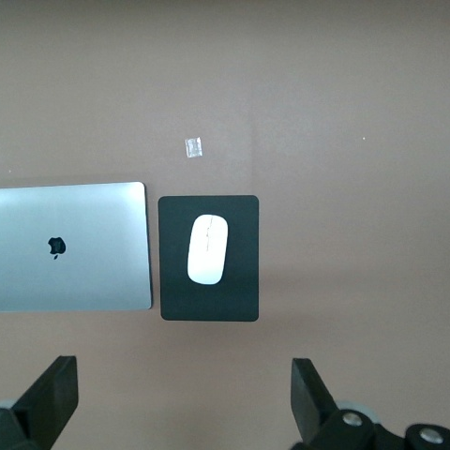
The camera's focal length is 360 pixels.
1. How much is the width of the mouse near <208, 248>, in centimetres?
From the image, the width of the mouse near <208, 248> is estimated at 5.7 centimetres.
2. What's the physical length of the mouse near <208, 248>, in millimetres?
The longest visible dimension of the mouse near <208, 248> is 112 millimetres.
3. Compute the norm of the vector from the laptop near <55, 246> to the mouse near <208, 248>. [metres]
The straight-line distance between the laptop near <55, 246> and the mouse near <208, 248> is 0.257 metres.
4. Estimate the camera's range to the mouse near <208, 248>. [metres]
The depth of the mouse near <208, 248> is 0.580 metres.
